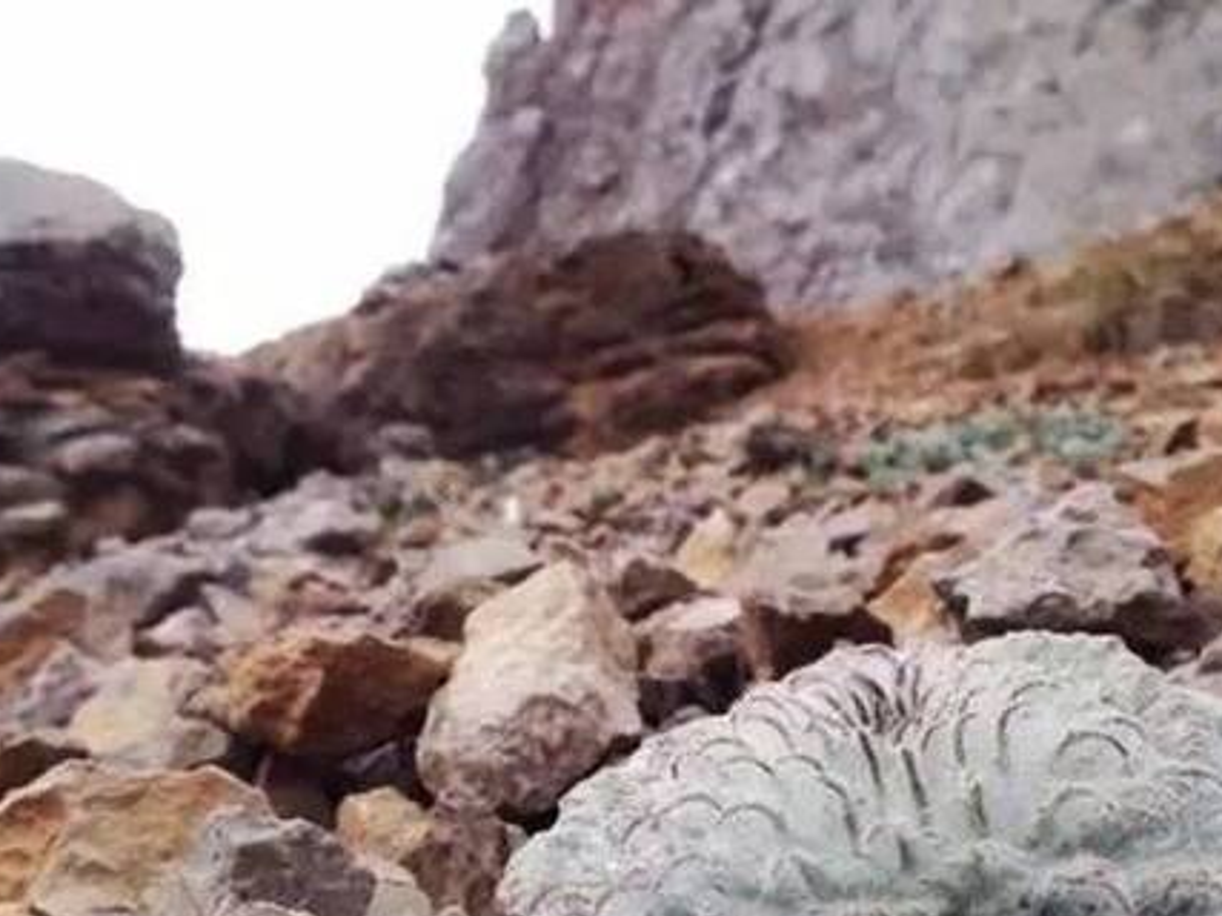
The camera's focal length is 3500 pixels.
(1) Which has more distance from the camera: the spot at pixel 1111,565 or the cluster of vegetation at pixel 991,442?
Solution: cluster of vegetation at pixel 991,442
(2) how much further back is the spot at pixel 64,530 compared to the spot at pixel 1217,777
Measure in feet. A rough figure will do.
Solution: 5
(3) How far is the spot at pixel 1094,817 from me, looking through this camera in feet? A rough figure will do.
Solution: 4
